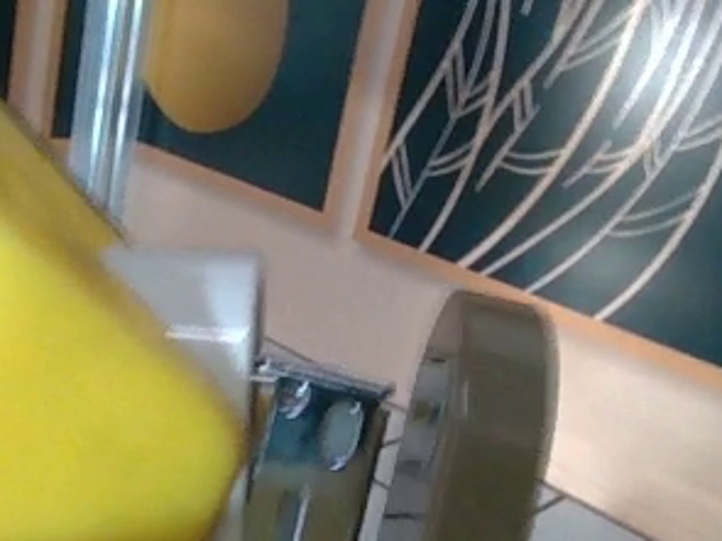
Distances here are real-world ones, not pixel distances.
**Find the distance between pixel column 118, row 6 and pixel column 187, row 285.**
Approx. 76.5cm.

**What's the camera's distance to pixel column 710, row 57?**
Approx. 55.3cm.

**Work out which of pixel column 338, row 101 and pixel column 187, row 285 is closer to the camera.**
Pixel column 187, row 285.

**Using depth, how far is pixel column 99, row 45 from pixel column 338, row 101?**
Approx. 23.5cm.

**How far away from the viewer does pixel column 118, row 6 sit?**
Approx. 78.9cm.

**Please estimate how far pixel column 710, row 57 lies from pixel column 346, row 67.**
Approx. 24.6cm.

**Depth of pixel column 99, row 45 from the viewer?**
Approx. 79.7cm.

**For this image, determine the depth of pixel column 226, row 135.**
Approx. 77.1cm.

